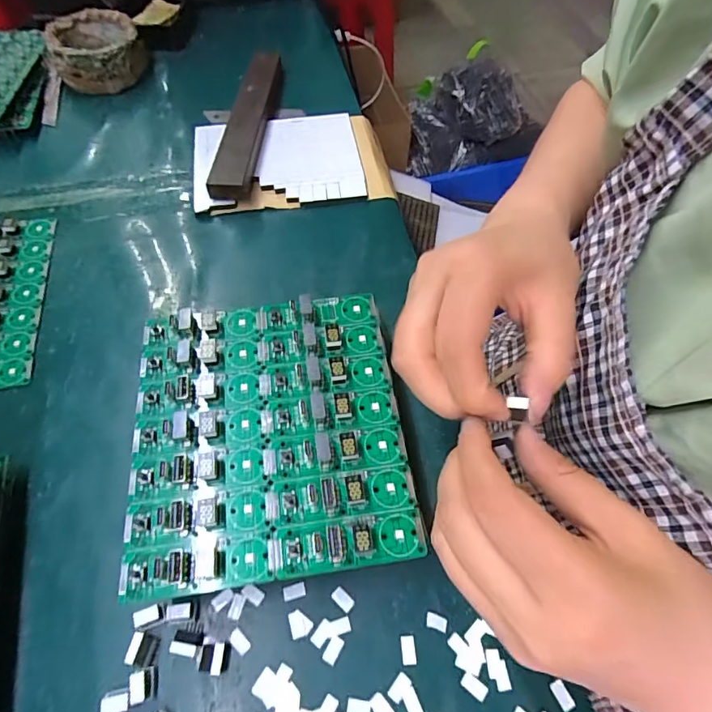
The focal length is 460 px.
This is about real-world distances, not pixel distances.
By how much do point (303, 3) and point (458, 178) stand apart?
0.668 metres

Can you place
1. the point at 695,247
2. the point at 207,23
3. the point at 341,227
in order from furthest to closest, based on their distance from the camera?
the point at 207,23 → the point at 341,227 → the point at 695,247

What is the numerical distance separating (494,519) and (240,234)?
0.296 metres

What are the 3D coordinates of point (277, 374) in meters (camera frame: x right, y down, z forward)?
(-0.044, 0.010, 0.255)

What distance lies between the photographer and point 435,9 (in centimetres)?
196.5

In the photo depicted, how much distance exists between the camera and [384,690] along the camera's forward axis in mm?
220

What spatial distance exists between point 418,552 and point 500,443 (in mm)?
67

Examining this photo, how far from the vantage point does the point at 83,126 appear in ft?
1.401

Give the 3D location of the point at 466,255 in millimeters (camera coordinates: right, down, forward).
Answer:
(45, -41, 184)

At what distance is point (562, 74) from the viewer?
1700 millimetres

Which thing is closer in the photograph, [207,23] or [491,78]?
[207,23]

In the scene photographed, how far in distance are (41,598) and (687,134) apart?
0.371 metres

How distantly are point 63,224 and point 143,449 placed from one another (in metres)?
0.234

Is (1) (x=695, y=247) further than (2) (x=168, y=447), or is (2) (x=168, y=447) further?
(2) (x=168, y=447)

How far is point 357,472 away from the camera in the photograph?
22.9 centimetres

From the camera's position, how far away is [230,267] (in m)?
0.348

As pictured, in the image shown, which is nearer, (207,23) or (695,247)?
(695,247)

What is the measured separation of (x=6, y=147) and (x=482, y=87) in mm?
982

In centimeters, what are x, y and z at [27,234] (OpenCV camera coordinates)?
(-25.5, -9.5, 35.2)

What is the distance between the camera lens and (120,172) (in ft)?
1.284

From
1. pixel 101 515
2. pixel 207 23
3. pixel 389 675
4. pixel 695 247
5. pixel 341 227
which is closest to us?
pixel 695 247

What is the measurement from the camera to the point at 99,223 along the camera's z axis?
1.192 ft

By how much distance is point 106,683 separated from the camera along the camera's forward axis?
0.717 feet
